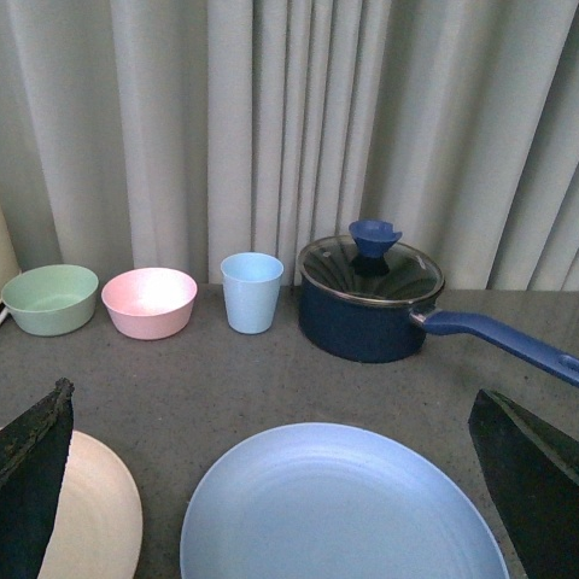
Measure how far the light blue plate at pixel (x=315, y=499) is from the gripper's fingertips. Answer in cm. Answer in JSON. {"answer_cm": 33.1}
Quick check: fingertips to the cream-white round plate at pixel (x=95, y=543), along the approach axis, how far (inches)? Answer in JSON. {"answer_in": 5.4}
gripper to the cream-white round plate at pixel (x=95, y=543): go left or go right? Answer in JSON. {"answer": "left"}
